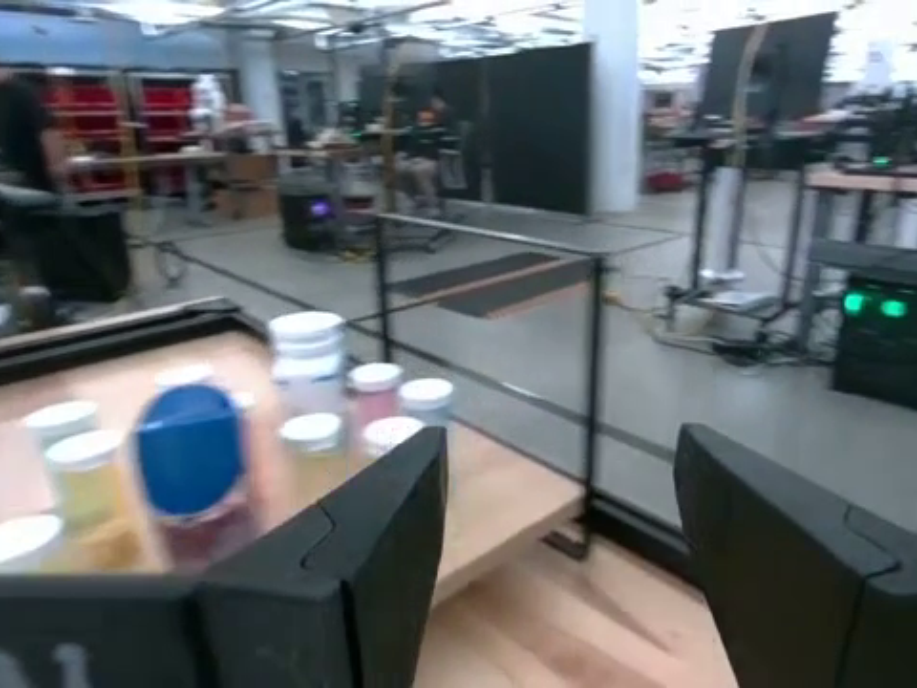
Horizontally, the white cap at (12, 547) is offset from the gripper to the left.
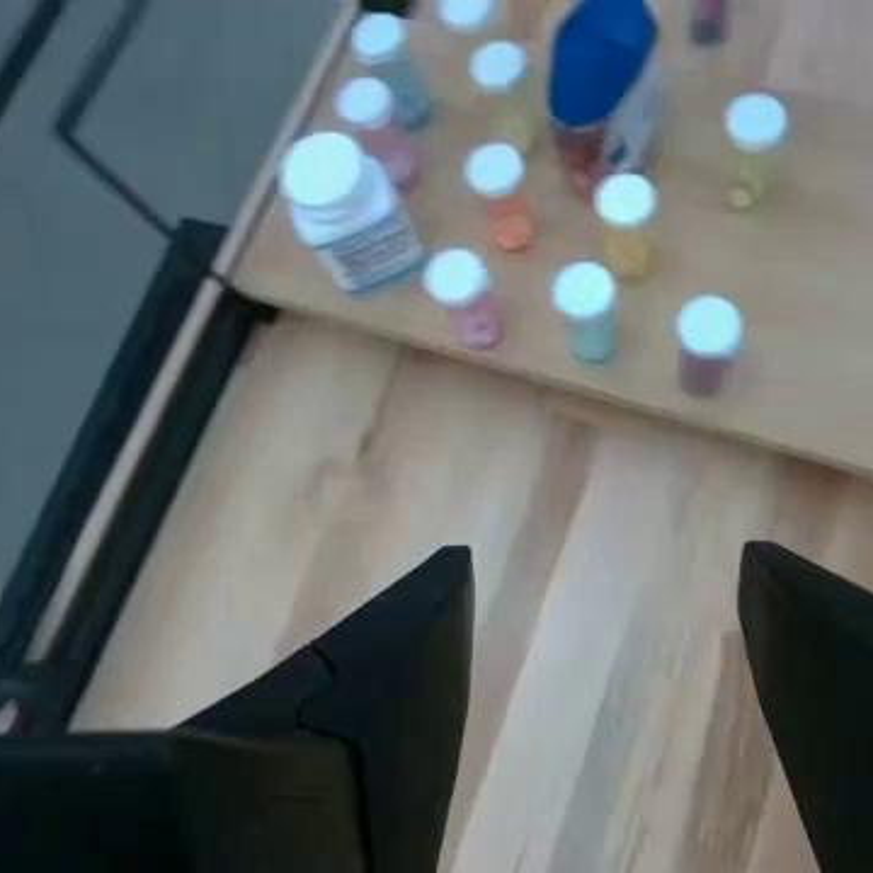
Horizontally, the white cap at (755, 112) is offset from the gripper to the right.
